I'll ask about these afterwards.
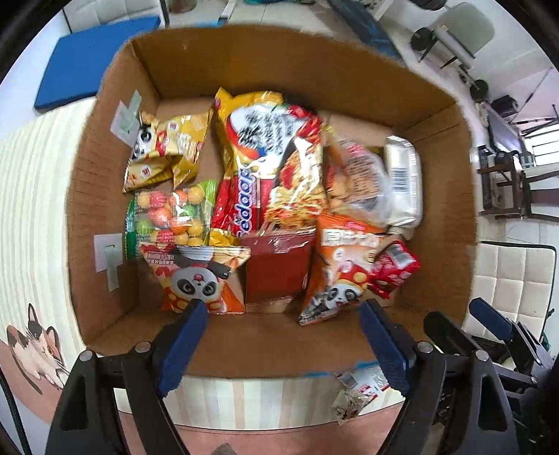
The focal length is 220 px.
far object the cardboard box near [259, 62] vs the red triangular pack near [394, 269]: the red triangular pack
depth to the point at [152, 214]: 0.175 meters
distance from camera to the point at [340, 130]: 0.238 meters
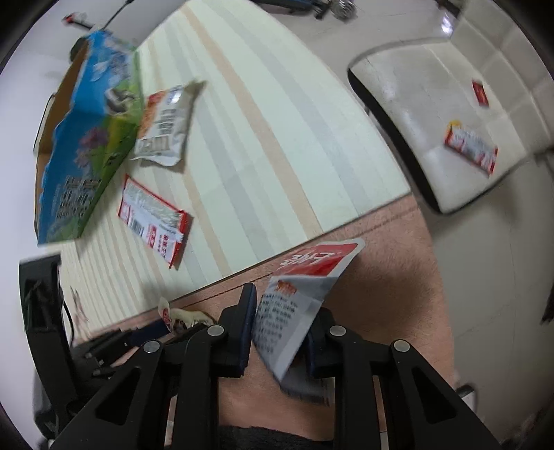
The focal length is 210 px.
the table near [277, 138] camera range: 0.160 meters
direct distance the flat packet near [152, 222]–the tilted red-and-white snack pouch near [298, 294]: 0.201 meters
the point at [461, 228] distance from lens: 0.561 meters
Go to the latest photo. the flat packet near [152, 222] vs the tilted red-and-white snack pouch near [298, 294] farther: the flat packet
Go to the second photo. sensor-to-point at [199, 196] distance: 0.189 meters
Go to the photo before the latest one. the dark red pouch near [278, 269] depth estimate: 0.190 meters
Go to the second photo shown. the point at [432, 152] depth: 0.346 meters
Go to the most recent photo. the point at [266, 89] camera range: 0.158 meters
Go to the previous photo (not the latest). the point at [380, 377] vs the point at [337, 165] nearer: the point at [337, 165]
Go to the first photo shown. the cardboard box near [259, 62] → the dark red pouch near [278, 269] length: 0.188 meters
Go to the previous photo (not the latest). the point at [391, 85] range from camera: 0.170 meters
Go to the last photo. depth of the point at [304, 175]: 0.156 meters
